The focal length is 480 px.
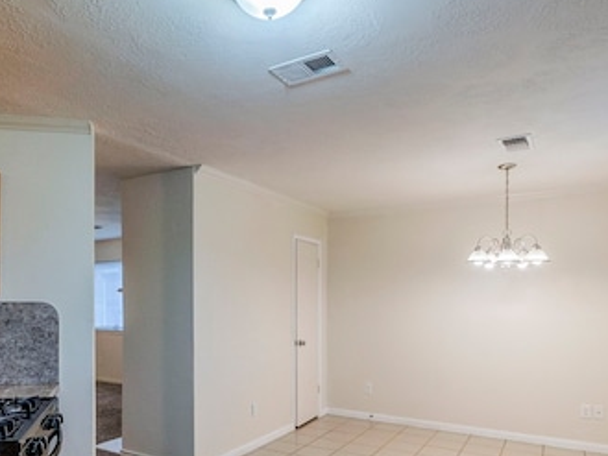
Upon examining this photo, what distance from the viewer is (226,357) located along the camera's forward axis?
387cm

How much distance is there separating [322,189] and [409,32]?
8.69 feet

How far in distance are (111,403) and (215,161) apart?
3.97 m

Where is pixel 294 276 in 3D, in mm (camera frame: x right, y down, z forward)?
(-131, 533, 5096)

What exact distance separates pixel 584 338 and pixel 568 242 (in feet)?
2.90

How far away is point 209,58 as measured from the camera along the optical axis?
211 cm

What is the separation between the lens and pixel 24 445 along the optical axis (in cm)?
151

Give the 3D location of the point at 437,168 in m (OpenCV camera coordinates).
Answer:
(0.99, -0.42, 4.03)

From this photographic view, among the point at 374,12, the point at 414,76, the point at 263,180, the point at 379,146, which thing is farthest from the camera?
the point at 263,180

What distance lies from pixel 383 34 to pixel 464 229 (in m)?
3.52

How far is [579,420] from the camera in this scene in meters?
4.61

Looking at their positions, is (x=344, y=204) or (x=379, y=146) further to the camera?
(x=344, y=204)

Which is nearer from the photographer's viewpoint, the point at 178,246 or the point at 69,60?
the point at 69,60

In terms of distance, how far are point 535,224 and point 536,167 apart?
3.66 feet

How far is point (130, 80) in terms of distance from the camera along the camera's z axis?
2262 mm

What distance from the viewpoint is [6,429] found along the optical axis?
5.06ft

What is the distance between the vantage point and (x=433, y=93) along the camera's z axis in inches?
103

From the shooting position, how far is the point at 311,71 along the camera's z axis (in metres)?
2.29

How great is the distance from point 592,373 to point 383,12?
163 inches

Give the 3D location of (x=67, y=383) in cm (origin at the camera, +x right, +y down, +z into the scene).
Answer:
(-135, 88, 248)

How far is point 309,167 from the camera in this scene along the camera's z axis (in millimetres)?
3889

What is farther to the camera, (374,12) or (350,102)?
(350,102)

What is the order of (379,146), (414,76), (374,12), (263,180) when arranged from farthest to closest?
(263,180) > (379,146) > (414,76) > (374,12)
